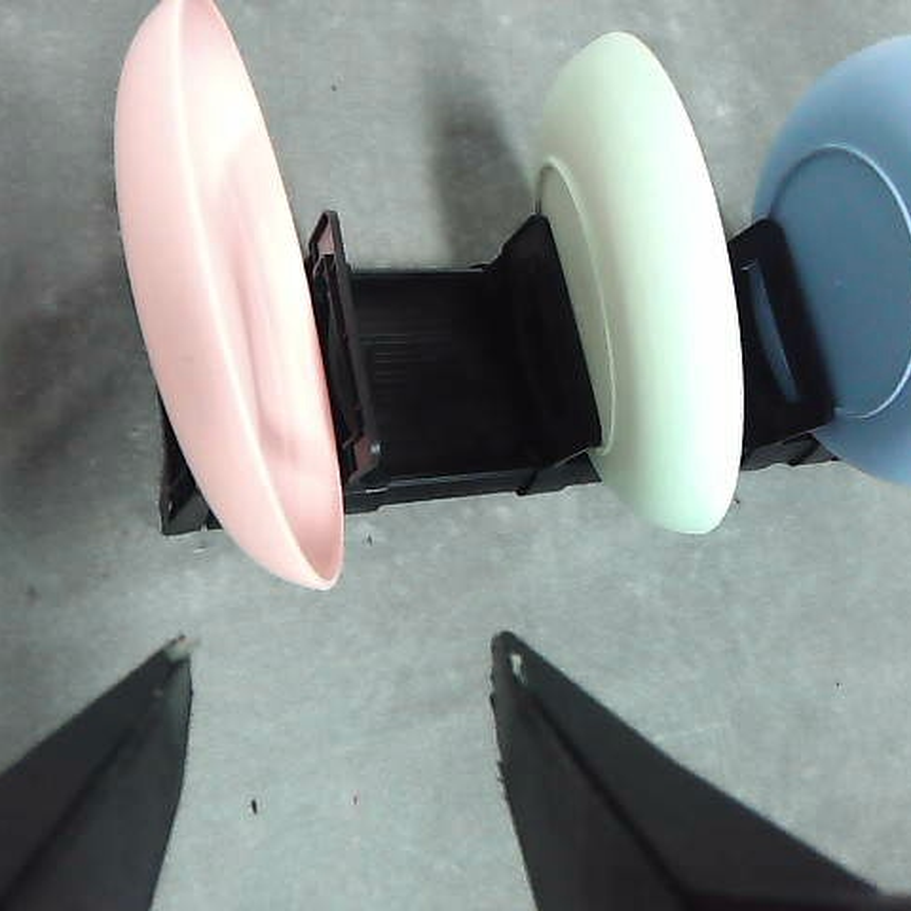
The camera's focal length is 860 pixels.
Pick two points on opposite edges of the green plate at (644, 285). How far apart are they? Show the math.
True span ~ 18.6 cm
Opposite edges: (594, 42), (697, 534)
Span in the image = sqrt((697 - 594)**2 + (534 - 42)**2) = 503 px
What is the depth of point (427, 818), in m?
0.369
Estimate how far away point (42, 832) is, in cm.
7.6
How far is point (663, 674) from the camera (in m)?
0.422
